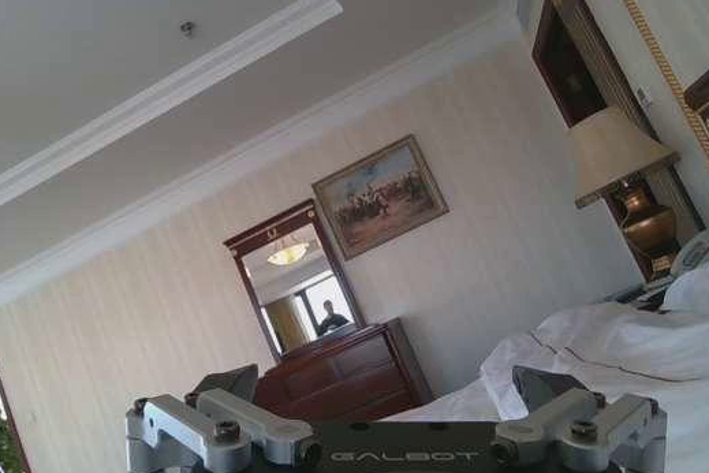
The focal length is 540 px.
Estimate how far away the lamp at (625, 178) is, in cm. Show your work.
Actual size ~ 55.8 cm
Edges: (569, 130), (675, 221)
Size in the image = sqrt((675 - 569)**2 + (221 - 130)**2) = 140 px
Distance from the camera = focal length * actual size / size in the image = 540 * 55.8 / 140 = 215.2 cm
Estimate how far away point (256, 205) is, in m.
3.949
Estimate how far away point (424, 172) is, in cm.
367.9
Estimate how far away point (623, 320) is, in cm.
109.1
